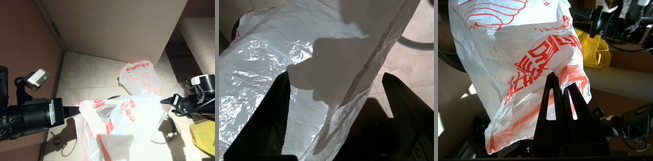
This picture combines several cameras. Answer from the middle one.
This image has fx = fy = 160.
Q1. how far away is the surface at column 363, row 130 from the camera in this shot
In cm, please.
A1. 67.0 centimetres.

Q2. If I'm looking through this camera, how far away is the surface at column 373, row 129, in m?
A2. 0.639 metres.

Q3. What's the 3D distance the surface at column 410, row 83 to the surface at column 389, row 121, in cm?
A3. 20.2 centimetres.

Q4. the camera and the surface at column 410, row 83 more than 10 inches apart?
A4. Yes.

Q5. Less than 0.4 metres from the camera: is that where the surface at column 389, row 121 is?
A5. No.

